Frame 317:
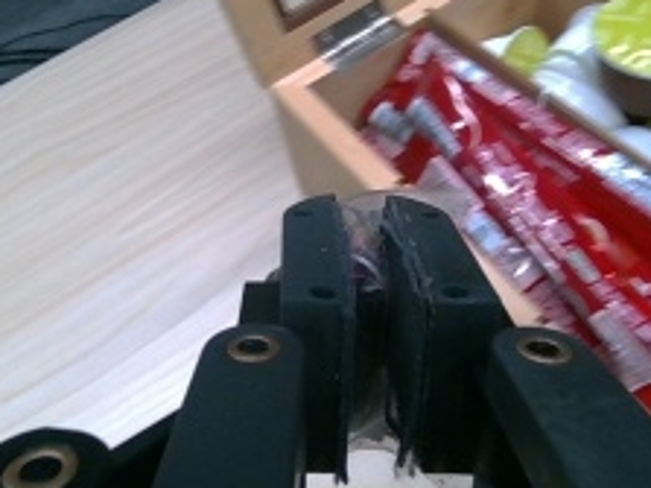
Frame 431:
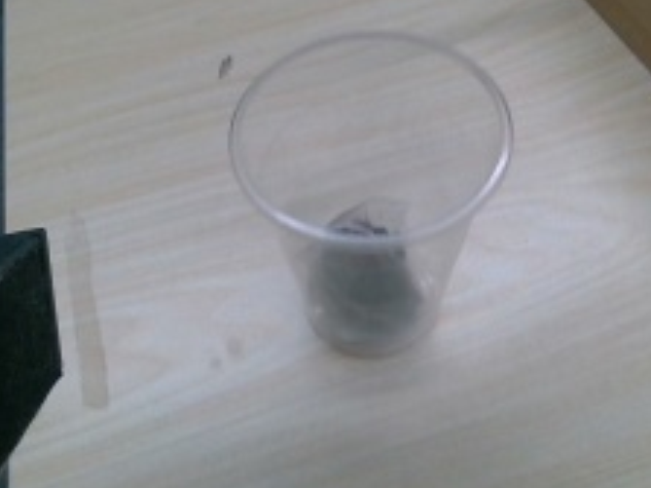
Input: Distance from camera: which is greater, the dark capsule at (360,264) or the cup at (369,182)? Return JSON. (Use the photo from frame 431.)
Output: {"estimate": "cup"}
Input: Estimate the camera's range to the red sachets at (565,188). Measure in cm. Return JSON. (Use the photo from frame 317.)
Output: {"estimate_cm": 22.3}
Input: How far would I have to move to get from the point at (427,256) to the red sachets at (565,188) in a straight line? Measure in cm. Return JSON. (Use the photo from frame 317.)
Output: {"estimate_cm": 15.1}
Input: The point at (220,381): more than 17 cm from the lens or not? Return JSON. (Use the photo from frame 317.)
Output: {"estimate": false}
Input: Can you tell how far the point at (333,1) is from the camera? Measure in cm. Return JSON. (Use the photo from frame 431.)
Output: {"estimate_cm": 33.0}
